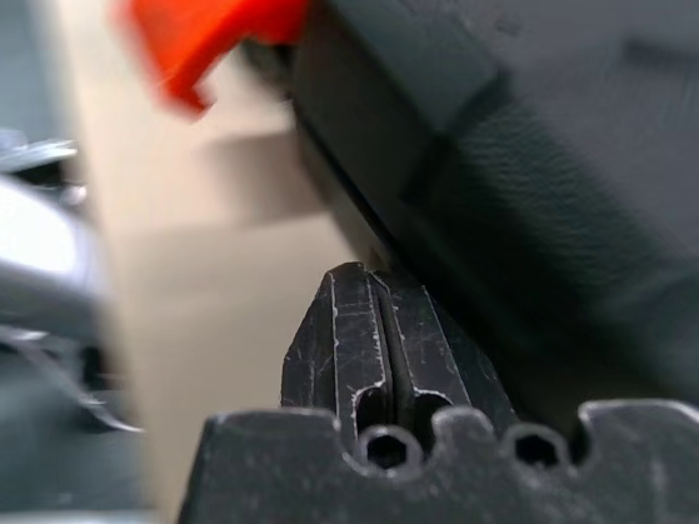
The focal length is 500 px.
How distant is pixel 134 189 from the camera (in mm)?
133

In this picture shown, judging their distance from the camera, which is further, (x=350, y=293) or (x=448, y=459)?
(x=350, y=293)

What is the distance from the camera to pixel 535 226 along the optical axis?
6.7 cm

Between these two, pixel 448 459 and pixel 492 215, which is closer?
pixel 448 459

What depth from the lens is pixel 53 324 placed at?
1.224 ft

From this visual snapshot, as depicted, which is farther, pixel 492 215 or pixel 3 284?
pixel 3 284

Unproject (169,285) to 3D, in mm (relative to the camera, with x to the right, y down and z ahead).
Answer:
(-46, 6, 124)

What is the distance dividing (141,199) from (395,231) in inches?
3.07

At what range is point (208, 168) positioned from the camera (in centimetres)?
13.7

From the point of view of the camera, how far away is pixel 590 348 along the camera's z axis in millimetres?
68

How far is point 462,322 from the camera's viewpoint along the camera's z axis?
0.076 meters

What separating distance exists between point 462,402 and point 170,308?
0.278 ft

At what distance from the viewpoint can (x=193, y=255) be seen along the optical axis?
127 millimetres

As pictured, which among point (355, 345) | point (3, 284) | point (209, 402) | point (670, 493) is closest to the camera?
point (670, 493)

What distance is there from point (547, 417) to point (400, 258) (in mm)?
36

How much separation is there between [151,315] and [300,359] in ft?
0.222

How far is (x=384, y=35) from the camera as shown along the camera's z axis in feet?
0.241

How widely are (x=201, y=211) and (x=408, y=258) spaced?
0.221 feet

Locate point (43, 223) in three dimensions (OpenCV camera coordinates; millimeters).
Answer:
(-213, -27, 334)

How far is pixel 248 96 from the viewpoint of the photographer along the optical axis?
14.9cm

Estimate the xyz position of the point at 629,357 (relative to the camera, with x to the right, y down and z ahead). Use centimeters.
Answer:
(3.8, 1.3, 6.7)

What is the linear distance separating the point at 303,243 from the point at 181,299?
3.4cm

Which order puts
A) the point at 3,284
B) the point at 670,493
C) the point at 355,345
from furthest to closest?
the point at 3,284, the point at 355,345, the point at 670,493
